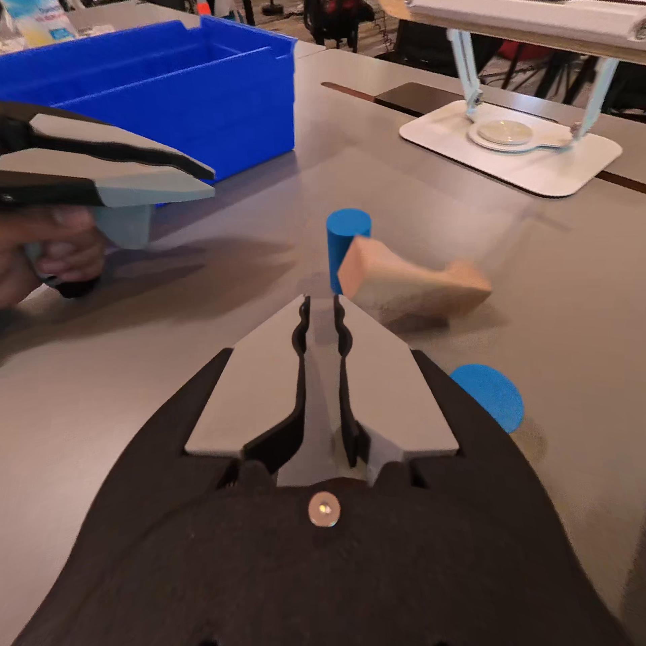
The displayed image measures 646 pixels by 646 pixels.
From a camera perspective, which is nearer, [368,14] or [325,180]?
[325,180]

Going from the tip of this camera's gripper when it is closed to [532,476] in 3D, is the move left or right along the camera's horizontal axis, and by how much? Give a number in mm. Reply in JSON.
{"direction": "right", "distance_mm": 46}

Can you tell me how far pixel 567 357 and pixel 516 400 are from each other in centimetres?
8.9

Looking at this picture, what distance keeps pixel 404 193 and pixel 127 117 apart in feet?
0.87

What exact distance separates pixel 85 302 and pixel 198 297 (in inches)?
3.77

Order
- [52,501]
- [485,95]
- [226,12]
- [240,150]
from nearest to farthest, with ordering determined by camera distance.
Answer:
[52,501] < [240,150] < [485,95] < [226,12]

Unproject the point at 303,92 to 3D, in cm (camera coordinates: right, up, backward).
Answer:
(-3.4, 40.6, -47.7)

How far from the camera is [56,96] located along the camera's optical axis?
12.63 inches

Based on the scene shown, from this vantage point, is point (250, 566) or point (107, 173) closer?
point (250, 566)

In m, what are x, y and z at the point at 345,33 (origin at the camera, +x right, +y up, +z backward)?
(0.182, 2.319, -2.171)

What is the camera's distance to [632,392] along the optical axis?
0.17 meters

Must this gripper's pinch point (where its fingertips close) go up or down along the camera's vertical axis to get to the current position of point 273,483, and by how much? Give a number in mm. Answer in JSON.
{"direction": "down", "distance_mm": 48}

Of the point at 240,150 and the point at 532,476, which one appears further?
the point at 240,150

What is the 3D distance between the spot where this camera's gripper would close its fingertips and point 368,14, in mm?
3141

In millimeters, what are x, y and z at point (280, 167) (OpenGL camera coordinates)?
(-53, 193, -336)

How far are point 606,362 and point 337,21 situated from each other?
117.59 inches

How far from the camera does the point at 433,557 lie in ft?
0.14

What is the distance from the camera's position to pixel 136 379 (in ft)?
0.61

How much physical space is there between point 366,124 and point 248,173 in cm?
19.9

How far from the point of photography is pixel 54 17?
1.564 ft

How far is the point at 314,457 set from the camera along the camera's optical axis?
0.509 feet

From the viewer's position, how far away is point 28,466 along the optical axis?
6.24 inches

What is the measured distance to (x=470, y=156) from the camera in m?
0.32

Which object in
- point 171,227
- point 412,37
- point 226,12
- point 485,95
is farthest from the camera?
point 226,12

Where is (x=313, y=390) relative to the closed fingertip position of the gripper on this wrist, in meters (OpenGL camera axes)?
(-0.006, -0.059, -0.025)

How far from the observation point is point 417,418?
0.233 feet

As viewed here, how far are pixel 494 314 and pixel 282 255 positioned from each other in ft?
0.59
